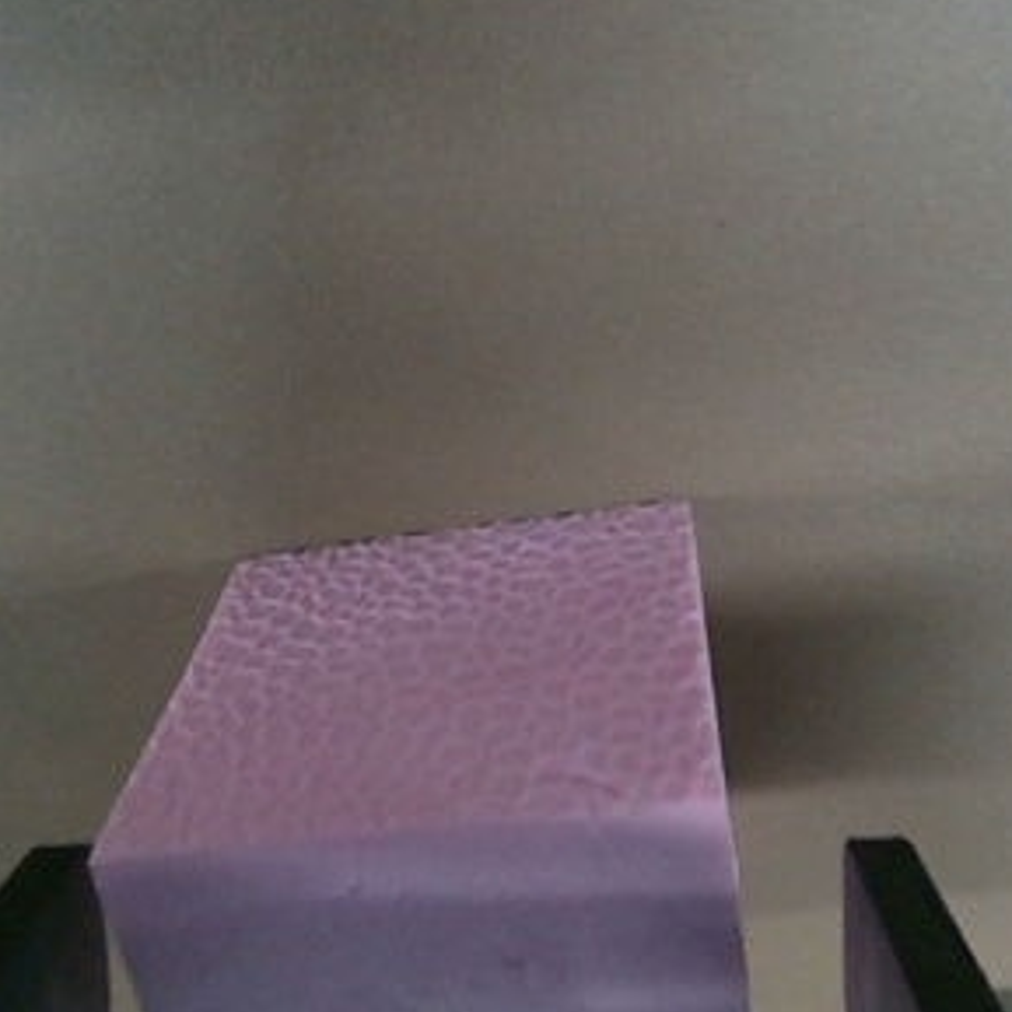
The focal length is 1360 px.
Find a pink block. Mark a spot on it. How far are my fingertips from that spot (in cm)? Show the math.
Where the fingertips would meet: pixel (475, 866), depth ≈ 16.4 cm
Pink block: pixel (411, 859), depth ≈ 12.4 cm
Forward = object depth - fingertip depth = 12.4 - 16.4 = -4.0 cm
Right of the fingertips ≈ -0.3 cm
Down from the fingertips ≈ -1.5 cm
Total distance = √(forward² + right² + down²) = √((-4.0)² + (-0.3)² + (-1.5)²) = 4.3 cm
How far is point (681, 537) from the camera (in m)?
0.164
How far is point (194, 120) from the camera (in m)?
0.155
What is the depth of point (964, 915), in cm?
19.8
